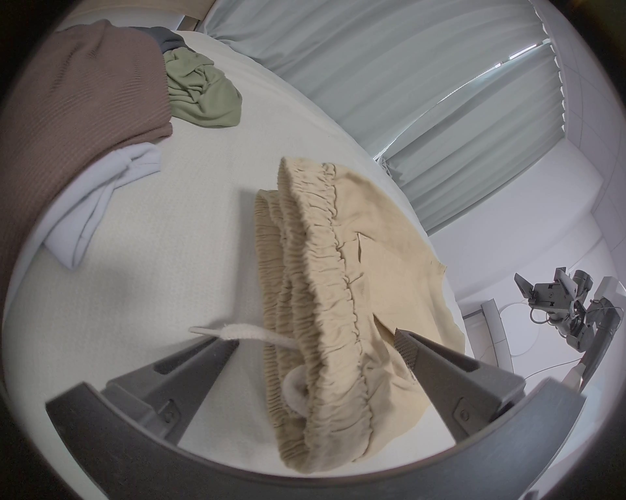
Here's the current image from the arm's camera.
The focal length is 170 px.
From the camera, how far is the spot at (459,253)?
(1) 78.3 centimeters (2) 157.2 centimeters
2
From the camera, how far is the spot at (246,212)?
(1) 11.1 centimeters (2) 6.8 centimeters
1
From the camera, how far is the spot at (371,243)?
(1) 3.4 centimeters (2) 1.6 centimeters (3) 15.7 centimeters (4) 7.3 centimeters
3
